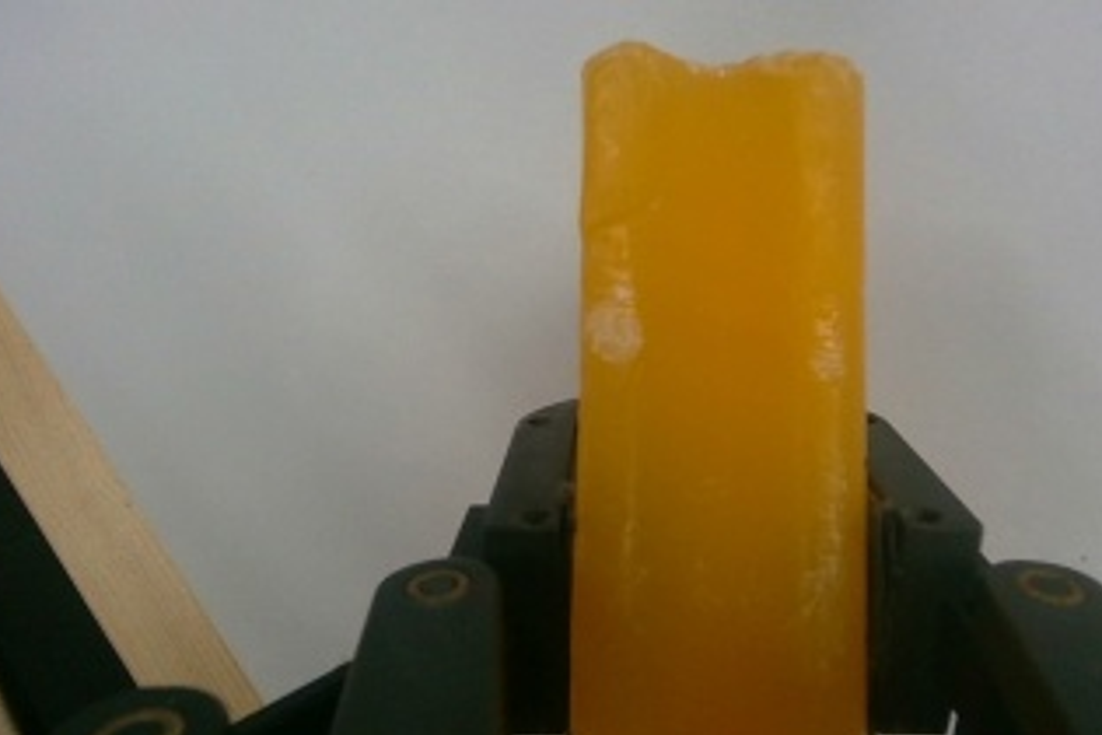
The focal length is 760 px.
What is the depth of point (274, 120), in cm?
17.8
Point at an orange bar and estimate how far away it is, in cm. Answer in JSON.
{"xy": [718, 600], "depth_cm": 7.5}
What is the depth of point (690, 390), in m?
0.076
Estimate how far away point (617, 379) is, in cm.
7.7
